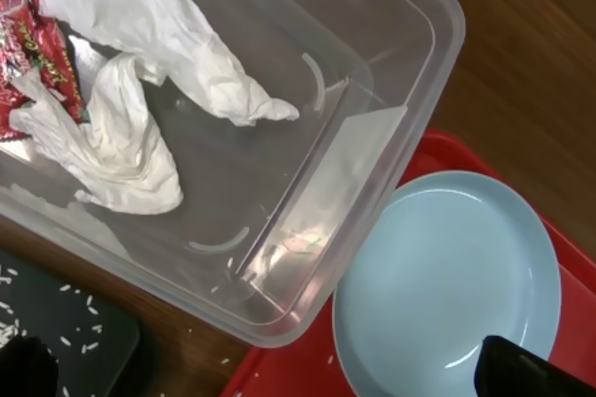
Relative to the end effector, the black tray near x=109, y=354 falls on the left.
Depth aside, aligning with the crumpled white paper near x=124, y=110 needs a move of 3 inches to the left and 0 inches up.
The along-axis distance from the fingertips to the red-and-white wrapper near x=6, y=40 works out to 7 inches.
The approach depth from the fingertips to the crumpled white paper near x=124, y=110 is about 7 inches.
Along where the gripper points, the separation between its tips and the black tray near x=109, y=354 is 5 inches.
To reach the red-and-white wrapper near x=6, y=40, the hand has to go left.
